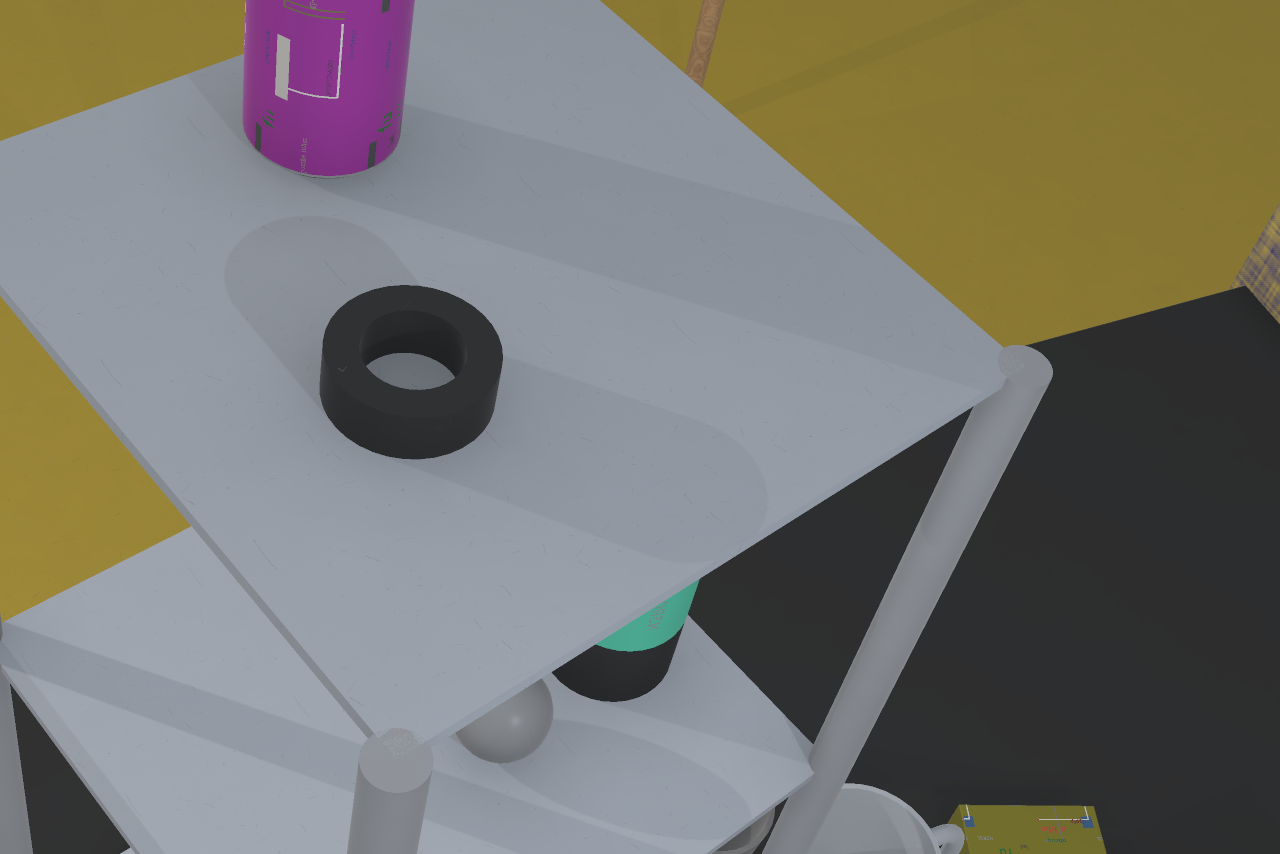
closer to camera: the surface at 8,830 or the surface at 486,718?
The surface at 486,718
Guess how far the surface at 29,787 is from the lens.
102.9cm
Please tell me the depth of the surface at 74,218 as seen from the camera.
59.2cm
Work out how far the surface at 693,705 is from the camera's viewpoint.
82.5cm
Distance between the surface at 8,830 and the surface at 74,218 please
41.5cm
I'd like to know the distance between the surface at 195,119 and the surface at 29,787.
53.3cm
